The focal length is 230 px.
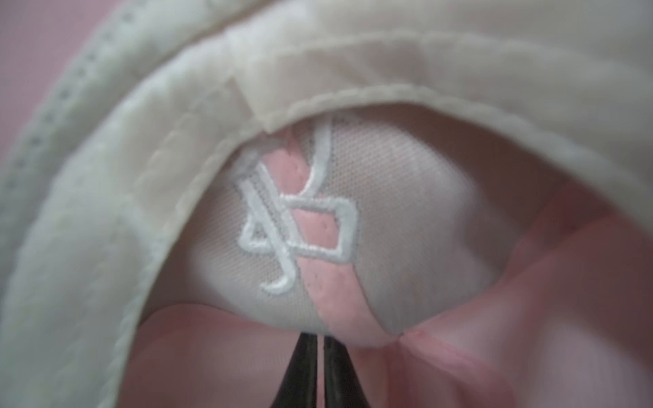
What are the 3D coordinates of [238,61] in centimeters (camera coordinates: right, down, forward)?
(-1.4, -2.4, 4.1)

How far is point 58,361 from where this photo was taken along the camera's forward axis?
1.92 inches

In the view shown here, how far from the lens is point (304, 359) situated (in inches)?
2.68

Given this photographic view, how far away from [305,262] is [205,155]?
0.033m

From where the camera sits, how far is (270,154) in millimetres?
51

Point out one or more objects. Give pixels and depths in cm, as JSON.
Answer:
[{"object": "embroidery backing", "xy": [296, 226], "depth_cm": 5.7}]

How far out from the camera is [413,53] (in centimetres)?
4.1

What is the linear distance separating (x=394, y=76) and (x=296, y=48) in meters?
0.019

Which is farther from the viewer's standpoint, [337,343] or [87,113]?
[337,343]

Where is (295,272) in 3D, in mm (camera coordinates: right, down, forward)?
(-6, 16, 61)

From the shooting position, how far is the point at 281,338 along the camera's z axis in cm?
12.7

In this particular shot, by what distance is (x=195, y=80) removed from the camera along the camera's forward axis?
4.1 cm

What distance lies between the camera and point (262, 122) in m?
0.046

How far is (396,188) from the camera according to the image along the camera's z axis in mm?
54

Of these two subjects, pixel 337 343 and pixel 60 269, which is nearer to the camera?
pixel 60 269

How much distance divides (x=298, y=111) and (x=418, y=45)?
24 mm
